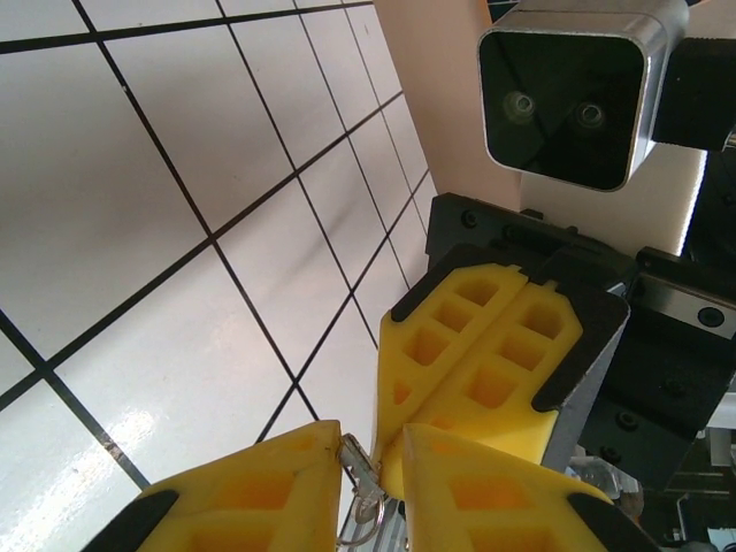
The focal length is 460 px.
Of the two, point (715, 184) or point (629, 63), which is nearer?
point (629, 63)

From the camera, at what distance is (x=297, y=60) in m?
0.340

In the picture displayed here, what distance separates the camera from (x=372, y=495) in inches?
3.90

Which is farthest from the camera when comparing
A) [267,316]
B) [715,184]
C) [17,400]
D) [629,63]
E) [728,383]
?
[267,316]

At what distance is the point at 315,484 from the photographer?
0.218ft

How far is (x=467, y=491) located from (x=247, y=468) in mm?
35

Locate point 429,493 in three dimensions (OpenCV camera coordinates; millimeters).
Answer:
(9, 30, 64)

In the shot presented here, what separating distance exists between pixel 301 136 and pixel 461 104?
328 millimetres

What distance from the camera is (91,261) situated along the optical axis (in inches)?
6.94

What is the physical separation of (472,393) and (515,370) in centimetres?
1.2

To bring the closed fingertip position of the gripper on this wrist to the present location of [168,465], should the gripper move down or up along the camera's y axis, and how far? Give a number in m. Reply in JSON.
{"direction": "down", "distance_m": 0.045}

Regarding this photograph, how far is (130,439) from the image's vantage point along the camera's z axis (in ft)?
0.586

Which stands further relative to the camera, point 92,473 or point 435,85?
point 435,85

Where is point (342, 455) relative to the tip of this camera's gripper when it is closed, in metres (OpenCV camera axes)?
(-0.006, 0.000, -0.005)

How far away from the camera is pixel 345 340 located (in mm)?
334

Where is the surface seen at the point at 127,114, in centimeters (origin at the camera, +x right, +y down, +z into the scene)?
(-10.7, -7.3, 20.1)

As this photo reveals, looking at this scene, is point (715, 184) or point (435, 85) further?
point (435, 85)

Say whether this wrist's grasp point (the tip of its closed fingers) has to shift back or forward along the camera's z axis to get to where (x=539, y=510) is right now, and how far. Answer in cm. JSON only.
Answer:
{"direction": "back", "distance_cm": 3.3}

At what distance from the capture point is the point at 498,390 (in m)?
0.107

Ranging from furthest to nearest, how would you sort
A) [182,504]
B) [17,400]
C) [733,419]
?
[733,419], [17,400], [182,504]

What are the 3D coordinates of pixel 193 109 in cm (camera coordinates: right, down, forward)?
(-9.0, -8.9, 23.8)

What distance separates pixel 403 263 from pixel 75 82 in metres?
0.320

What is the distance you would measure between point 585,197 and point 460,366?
2.91 inches

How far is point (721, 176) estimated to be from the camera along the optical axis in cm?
16.7

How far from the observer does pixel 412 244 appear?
19.16 inches

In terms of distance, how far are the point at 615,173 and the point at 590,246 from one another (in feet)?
0.095

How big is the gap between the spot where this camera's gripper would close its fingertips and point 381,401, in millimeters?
16
